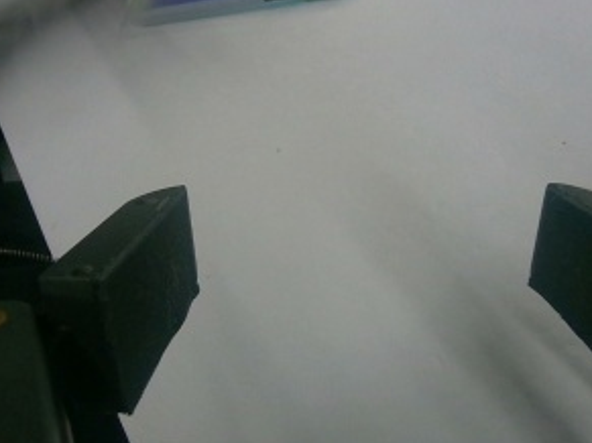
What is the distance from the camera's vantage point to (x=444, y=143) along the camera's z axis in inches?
6.29

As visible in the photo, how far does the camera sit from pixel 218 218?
7.38 inches

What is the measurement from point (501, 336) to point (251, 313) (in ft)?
0.279

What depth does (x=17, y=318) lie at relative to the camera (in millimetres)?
68

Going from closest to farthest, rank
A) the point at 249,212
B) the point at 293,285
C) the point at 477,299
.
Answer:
the point at 477,299, the point at 293,285, the point at 249,212

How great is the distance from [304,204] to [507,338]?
87mm

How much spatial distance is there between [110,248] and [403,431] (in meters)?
0.098

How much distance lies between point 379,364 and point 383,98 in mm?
105

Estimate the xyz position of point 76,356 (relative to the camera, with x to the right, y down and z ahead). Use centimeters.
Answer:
(-3.4, 2.1, 7.1)

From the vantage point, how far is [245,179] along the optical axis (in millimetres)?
191

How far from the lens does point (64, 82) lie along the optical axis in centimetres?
28.0

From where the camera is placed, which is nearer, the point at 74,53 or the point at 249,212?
the point at 249,212

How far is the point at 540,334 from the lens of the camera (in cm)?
12.2

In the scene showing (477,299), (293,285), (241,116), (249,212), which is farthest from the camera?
(241,116)

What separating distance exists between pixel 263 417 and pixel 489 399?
0.232ft

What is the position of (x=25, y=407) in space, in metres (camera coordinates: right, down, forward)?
(-0.031, 0.022, 0.054)

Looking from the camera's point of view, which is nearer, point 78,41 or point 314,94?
point 314,94

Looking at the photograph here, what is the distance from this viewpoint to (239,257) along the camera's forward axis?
175 millimetres

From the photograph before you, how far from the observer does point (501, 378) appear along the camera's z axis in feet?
0.398

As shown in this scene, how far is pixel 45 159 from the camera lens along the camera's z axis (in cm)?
25.2

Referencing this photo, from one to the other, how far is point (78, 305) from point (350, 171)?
12.0cm

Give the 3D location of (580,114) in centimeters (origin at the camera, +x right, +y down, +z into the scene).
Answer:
(9.8, -3.7, 14.3)
